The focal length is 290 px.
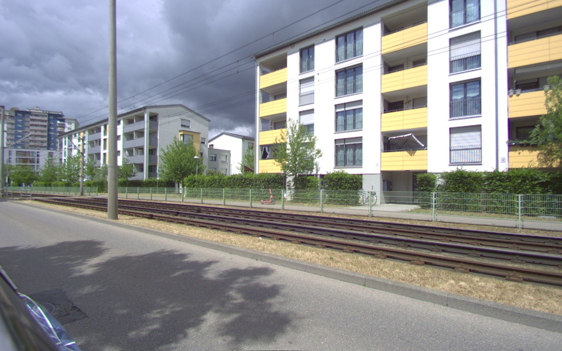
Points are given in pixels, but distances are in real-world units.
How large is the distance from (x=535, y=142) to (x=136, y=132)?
50512 mm

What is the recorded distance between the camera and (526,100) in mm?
15754

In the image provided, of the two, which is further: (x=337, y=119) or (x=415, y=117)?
(x=337, y=119)

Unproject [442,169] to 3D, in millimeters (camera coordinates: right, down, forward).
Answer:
(10342, -279, 18190)

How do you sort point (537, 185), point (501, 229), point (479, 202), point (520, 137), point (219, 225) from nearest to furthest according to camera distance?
point (501, 229)
point (219, 225)
point (537, 185)
point (479, 202)
point (520, 137)

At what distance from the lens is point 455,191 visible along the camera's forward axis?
49.7ft

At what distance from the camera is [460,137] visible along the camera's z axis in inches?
700

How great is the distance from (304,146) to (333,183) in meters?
4.65

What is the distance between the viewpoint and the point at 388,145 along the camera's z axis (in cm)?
2252

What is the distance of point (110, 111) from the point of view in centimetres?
1158

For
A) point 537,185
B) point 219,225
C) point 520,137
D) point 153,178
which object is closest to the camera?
point 219,225

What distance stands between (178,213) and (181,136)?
36386 mm

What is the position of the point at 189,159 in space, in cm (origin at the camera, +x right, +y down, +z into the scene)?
(-960, -164, 3231)

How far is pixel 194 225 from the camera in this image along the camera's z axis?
10968 millimetres

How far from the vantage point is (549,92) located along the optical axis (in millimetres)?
15143

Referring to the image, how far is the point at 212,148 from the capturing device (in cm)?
6674

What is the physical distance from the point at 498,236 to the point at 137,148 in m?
50.1

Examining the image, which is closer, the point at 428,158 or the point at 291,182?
the point at 428,158

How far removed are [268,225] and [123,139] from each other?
4908cm

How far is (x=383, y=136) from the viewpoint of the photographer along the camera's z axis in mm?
21138

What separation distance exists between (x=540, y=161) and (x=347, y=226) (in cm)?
1187

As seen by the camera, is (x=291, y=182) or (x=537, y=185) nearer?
(x=537, y=185)

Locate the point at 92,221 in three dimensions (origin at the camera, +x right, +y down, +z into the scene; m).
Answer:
(-7.02, 1.74, 11.12)
